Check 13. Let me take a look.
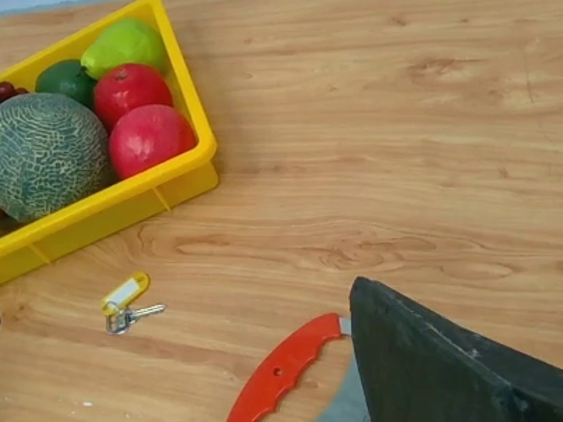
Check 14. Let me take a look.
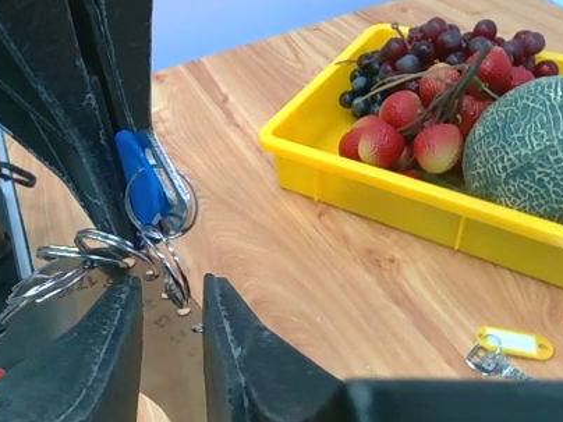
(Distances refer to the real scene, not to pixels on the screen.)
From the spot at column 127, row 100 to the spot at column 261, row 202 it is 429 mm.
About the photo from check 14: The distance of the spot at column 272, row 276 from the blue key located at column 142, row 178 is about 369 mm.
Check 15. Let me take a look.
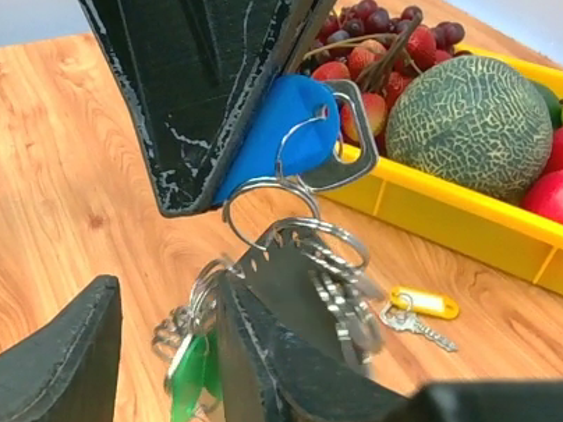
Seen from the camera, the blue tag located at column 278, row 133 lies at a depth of 140 mm.
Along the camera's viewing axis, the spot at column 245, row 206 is 509 mm out.
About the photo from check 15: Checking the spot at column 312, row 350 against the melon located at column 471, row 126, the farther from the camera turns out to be the melon located at column 471, row 126.
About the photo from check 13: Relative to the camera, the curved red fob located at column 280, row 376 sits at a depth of 423 mm.
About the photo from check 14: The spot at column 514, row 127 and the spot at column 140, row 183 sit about 379 mm from each other.
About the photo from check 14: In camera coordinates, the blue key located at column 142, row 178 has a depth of 137 mm.
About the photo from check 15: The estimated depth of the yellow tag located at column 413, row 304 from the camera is 447 mm.
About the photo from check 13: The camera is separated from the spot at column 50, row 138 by 470 mm.
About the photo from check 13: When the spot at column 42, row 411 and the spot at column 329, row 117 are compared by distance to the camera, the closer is the spot at column 42, row 411.
